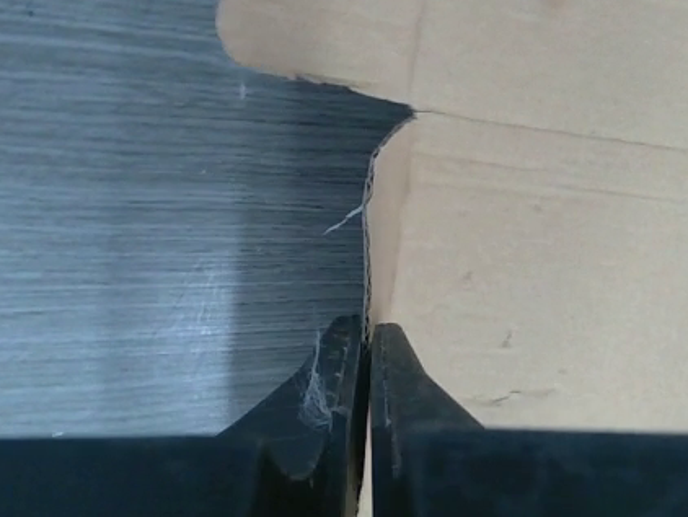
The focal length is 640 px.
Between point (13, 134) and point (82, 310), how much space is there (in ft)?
0.193

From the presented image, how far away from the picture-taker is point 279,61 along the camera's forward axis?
0.661 ft

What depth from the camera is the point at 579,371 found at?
0.227m

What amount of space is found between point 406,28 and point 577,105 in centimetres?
6.2

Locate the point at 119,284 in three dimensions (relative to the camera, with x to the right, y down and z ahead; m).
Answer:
(-0.073, 0.009, 0.212)

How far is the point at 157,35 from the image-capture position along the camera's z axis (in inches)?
7.56

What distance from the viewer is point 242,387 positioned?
0.771 feet

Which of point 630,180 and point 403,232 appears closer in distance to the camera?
point 403,232

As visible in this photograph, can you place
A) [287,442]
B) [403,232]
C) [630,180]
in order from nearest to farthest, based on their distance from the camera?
[287,442] < [403,232] < [630,180]

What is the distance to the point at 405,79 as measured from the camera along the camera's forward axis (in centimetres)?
19.5

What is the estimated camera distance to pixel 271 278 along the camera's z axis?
0.739ft

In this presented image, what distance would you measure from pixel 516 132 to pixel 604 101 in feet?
0.109

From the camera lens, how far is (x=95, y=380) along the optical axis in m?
0.219

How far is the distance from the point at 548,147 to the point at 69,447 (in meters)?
0.193

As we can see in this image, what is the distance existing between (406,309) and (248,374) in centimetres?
6.9

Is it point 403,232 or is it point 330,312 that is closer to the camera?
point 403,232

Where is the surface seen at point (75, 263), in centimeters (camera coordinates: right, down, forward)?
(-8.5, 0.2, 20.6)

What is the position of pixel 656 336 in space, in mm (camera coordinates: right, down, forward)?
(117, 29, 233)

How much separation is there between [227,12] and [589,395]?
0.181 metres

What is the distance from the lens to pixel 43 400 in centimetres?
21.7

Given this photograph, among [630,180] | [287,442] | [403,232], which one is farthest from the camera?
[630,180]

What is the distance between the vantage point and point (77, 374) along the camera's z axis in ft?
0.712

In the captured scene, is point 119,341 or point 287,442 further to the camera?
point 119,341
